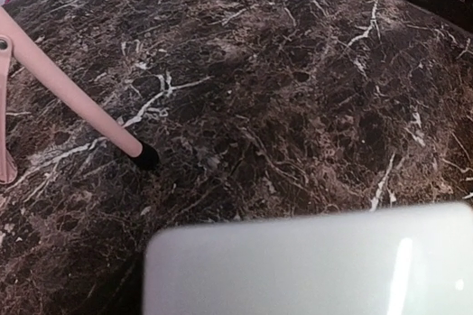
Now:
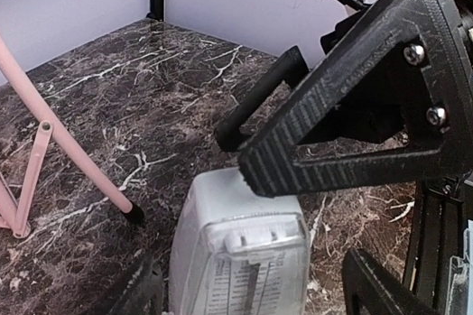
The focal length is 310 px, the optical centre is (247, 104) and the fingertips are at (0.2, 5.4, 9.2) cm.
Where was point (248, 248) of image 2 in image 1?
out of view
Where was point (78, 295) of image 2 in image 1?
[67, 261]
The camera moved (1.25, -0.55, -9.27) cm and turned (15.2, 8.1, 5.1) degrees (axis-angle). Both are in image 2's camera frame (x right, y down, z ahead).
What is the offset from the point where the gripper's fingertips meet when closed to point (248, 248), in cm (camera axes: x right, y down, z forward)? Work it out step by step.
Same point in image 1: out of view, so can't triangulate
Estimated depth ≈ 9.0 cm
Right of the camera ≈ 0.1 cm
Down from the camera ≈ 4.5 cm
From the fingertips = (right, down, depth) - fingertips = (0.1, 4.5, 9.0) - (0.2, 5.4, 9.2) = (-0.1, -0.9, -0.2) cm
Between the fingers? yes
